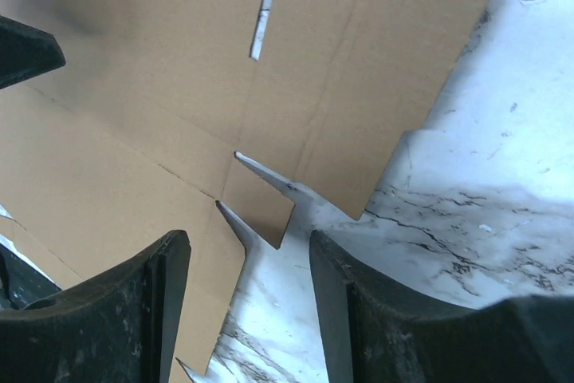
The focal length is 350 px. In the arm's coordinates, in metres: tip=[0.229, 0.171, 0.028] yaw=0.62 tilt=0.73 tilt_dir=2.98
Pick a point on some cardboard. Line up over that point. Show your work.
Cardboard: pixel (115, 135)
Going straight down, the gripper lands at: (268, 222)
Gap right in the image ≈ -0.101 m
Gap up in the image ≈ 0.031 m
Image right, in the arm's axes = (cos(yaw), sin(yaw)) = (cos(0.62), sin(0.62)) = (0.814, 0.581)
Image up, in the arm's axes = (-sin(yaw), cos(yaw)) = (-0.581, 0.814)
Move = gap right × image right + gap up × image up = -0.101 × (0.814, 0.581) + 0.031 × (-0.581, 0.814) = (-0.100, -0.033) m
Target = tip + move = (0.229, 0.171) + (-0.100, -0.033) = (0.129, 0.138) m
Length of the move = √((-0.100)² + (-0.033)²) = 0.105 m
Lined up before moving (within 0.02 m)? 0.105 ≥ 0.02, so no
